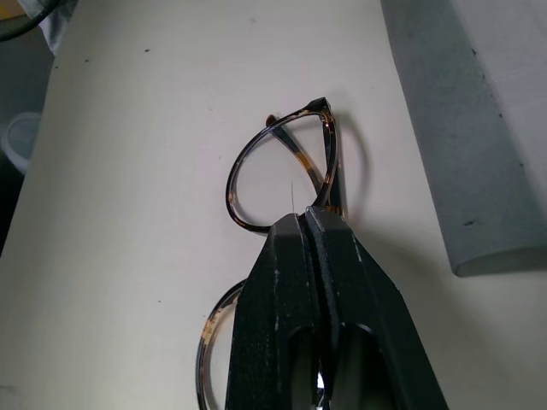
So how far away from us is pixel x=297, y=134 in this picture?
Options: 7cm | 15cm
15cm
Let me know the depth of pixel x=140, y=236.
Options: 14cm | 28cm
14cm
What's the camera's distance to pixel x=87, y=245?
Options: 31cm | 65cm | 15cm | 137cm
15cm
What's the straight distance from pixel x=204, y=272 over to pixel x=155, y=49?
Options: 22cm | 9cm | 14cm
14cm
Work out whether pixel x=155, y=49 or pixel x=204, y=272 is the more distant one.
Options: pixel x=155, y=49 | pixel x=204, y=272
pixel x=155, y=49
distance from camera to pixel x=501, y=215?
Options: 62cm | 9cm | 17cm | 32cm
9cm
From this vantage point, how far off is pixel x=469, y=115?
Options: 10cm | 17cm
10cm
